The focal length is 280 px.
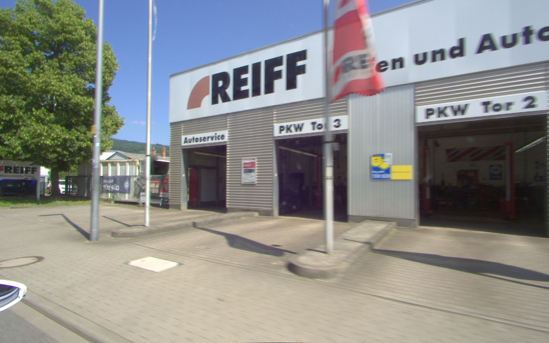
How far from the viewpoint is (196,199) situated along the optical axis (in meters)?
15.9

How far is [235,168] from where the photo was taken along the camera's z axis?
12204mm

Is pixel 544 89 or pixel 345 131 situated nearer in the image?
pixel 544 89

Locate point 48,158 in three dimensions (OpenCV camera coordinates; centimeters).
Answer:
(-1185, -90, 1467)

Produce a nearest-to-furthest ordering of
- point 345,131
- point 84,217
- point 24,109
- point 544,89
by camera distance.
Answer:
point 544,89
point 345,131
point 84,217
point 24,109

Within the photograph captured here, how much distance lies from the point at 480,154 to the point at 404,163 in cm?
968

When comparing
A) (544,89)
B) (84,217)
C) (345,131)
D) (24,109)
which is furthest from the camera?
(24,109)

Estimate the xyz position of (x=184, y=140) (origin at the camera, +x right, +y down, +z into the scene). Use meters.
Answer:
(-4.49, -1.75, 13.99)

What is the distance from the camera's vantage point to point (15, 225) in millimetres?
8632

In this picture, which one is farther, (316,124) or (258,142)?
(258,142)

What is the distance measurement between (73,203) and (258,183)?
11.5 meters

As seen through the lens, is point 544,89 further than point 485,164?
No

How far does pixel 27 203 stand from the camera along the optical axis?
14.6 metres

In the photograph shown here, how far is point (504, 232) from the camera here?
7932 millimetres

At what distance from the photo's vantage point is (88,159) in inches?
643

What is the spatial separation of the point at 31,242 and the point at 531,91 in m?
12.7

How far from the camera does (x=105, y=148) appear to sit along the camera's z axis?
16704 millimetres

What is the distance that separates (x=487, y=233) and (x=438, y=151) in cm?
966

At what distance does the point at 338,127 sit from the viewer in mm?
9756

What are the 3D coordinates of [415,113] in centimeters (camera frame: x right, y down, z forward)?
(429, -188, 858)

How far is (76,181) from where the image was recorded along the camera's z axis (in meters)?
20.4

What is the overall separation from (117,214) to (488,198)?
17.4 metres

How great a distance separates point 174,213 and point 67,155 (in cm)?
806
